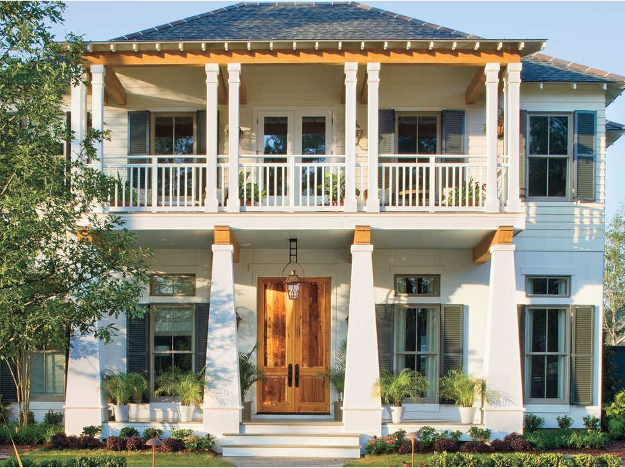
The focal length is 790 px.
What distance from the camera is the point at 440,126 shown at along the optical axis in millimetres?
15423

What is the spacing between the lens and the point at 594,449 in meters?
13.5

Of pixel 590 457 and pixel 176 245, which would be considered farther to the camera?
pixel 176 245

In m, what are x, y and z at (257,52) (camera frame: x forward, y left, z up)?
(13.26, 0.93, 3.06)

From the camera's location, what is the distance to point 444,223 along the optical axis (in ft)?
43.6

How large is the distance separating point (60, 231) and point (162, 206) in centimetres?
343

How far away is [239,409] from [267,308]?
2861mm

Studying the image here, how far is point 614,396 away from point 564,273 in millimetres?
2649

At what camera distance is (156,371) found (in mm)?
14846

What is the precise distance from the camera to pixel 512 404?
13.2 meters

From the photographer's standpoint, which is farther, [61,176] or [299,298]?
[299,298]

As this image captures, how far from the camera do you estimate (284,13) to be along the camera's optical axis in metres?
16.1

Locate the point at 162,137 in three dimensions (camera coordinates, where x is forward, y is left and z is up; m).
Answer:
(15.44, 2.96, 1.90)

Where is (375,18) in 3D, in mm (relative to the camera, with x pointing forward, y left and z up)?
(15717, -1249, 4265)

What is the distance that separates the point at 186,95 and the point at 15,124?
5.54 m

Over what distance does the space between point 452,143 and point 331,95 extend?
8.18 feet

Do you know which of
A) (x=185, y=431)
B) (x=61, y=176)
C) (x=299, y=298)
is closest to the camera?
(x=61, y=176)

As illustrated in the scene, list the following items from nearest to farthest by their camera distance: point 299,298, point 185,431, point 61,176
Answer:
1. point 61,176
2. point 185,431
3. point 299,298

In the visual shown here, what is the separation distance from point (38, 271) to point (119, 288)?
3.65 ft

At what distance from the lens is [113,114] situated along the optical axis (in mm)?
15317

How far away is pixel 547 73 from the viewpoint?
15.3m

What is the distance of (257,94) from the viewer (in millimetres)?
15263
